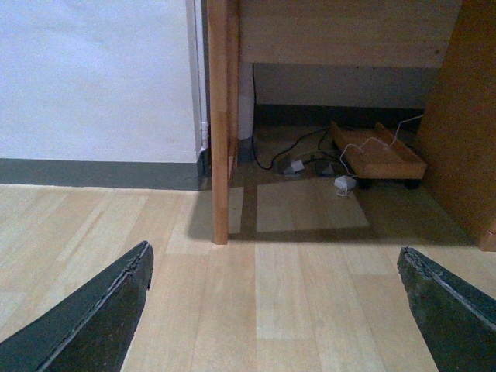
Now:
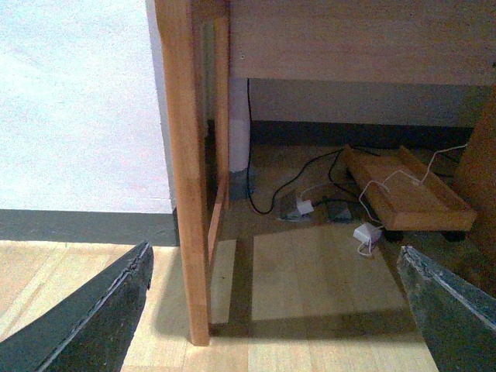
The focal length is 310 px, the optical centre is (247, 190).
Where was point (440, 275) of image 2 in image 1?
on the gripper
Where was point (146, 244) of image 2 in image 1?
on the gripper
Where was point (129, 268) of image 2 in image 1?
on the gripper
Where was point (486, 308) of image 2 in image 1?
on the gripper
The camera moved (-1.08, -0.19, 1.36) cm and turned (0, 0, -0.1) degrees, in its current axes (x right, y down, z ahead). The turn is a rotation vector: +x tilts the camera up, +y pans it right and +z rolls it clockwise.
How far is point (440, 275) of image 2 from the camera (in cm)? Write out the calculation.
Same point in image 1: it moves with the camera, so can't triangulate
Estimated depth ≈ 8.4 cm
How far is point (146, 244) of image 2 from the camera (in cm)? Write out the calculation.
Same point in image 1: it moves with the camera, so can't triangulate
Estimated depth ≈ 9.9 cm
